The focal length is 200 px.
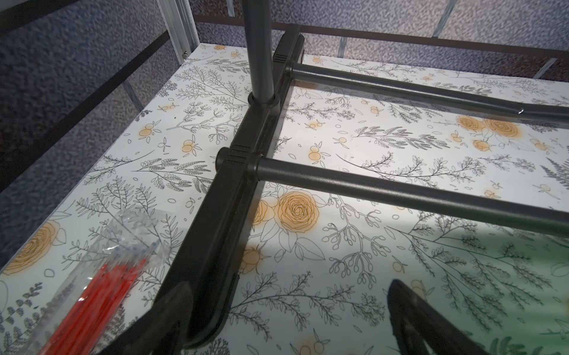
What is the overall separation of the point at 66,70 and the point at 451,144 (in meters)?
0.443

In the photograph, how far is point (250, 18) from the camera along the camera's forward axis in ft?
0.492

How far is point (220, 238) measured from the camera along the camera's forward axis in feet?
0.420

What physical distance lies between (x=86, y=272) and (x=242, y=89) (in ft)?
0.800

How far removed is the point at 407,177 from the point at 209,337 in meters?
0.211

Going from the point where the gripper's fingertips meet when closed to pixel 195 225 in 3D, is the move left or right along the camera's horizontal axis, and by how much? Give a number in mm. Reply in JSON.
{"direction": "left", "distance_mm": 60}

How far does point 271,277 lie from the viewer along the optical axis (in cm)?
15.0

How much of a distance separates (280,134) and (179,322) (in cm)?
18.8

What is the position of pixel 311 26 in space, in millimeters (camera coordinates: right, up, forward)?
(43, 249, 355)

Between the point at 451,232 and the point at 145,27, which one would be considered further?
the point at 145,27

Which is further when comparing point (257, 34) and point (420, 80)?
point (420, 80)

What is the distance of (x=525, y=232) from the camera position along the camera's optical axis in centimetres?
17.6

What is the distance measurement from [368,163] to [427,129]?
10.3 cm

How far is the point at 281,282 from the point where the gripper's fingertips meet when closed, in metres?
0.058

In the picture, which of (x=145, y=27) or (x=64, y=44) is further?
(x=145, y=27)

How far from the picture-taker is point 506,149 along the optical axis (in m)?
0.234

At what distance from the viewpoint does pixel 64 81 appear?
219 millimetres

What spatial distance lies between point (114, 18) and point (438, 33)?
0.490 m

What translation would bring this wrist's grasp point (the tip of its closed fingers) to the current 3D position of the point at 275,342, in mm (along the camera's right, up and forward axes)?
(-8, -50, 34)

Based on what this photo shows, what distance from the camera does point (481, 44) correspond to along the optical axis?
0.340 m

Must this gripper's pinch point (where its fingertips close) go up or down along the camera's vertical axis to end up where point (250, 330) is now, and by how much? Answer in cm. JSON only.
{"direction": "down", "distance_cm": 4.5}

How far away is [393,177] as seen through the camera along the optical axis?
206 millimetres

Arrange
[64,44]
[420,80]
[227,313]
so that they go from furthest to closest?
[420,80] → [64,44] → [227,313]

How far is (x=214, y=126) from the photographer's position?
0.788 ft

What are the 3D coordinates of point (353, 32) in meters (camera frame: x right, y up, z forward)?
(0.117, 0.238, 0.353)

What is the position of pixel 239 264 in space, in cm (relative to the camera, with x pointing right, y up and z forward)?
(-3.6, -6.0, 14.7)

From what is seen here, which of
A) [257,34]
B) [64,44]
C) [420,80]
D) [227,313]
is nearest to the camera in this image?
[227,313]
